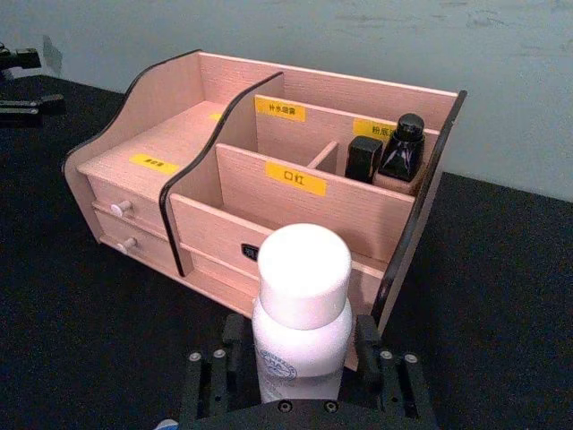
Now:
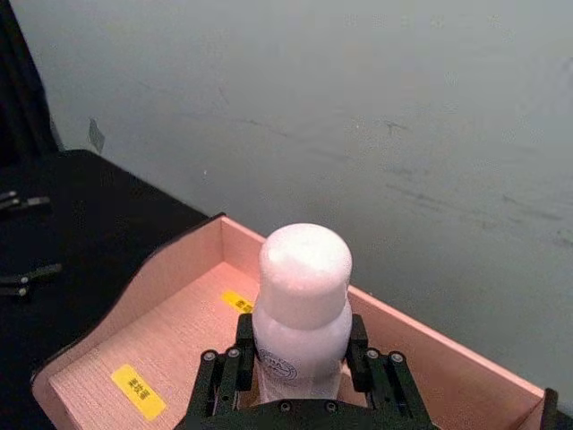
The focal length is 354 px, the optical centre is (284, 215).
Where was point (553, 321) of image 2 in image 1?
[473, 101]
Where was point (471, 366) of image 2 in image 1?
[409, 96]
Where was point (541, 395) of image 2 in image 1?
[455, 95]
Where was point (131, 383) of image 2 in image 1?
[147, 161]
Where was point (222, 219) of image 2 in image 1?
[199, 53]
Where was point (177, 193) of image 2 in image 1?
hidden
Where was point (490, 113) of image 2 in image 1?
out of view
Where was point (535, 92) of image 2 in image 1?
out of view
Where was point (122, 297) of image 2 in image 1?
[125, 105]
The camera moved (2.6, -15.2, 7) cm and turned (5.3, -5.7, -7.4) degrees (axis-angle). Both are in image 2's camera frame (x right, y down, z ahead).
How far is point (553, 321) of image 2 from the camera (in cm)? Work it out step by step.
Same point in image 1: (473, 101)
Lens distortion: small
Without the rotation = (473, 101) rotated by (-5.3, 5.7, 7.4) degrees = (528, 159)
Shift in y = 159 - 321 = -162 px
Pixels from centre = 159 - 215 = -56 px
Depth = (focal length * move down - pixels from centre * move ahead) / shift = (354 * (-15.2) - (-56) * 7) / (-162) = (-5380.8 - (-392)) / (-162) = -4988.8 / (-162) = 30.8 cm
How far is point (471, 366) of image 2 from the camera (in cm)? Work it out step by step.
Same point in image 1: (409, 96)
Lens distortion: small
Without the rotation = (409, 96) rotated by (-5.3, 5.7, 7.4) degrees = (459, 147)
Shift in y = 147 - 366 = -219 px
Pixels from centre = 147 - 215 = -68 px
Depth = (focal length * move down - pixels from centre * move ahead) / shift = (354 * (-15.2) - (-68) * 7) / (-219) = (-5380.8 - (-476)) / (-219) = -4904.8 / (-219) = 22.4 cm
